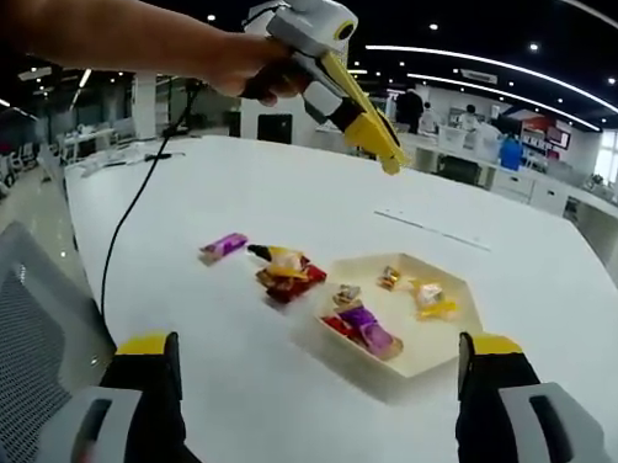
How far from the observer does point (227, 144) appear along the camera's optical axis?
144.2cm

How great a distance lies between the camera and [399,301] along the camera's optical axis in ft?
1.07

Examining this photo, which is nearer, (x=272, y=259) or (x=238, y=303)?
(x=238, y=303)

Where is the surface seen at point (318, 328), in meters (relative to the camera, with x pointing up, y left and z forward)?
(-0.112, -0.010, 0.288)

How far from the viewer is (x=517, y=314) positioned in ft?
0.94

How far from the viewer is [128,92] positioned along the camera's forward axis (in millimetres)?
4457

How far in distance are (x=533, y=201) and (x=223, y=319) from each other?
2511 millimetres

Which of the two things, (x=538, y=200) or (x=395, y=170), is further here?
(x=538, y=200)

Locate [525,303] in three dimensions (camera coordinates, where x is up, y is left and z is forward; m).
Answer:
(-0.125, -0.353, 0.307)

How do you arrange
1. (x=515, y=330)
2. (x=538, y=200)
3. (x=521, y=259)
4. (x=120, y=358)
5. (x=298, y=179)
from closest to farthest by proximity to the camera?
(x=120, y=358) → (x=515, y=330) → (x=521, y=259) → (x=298, y=179) → (x=538, y=200)

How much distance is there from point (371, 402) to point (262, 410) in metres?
0.10

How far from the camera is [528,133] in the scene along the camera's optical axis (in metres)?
3.98

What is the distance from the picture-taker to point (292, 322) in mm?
294

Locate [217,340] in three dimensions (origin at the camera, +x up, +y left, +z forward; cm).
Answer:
(-12.1, 10.2, 25.8)

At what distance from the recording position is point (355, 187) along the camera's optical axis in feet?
2.57

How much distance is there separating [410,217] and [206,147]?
49.12 inches

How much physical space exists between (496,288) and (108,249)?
0.70m

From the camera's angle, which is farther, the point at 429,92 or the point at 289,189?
the point at 429,92

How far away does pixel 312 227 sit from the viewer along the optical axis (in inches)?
20.59

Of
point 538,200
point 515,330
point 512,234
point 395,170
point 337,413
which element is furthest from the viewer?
point 538,200

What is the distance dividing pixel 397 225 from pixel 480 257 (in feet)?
0.66

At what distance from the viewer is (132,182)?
0.74 metres

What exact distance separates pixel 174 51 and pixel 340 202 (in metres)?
0.54
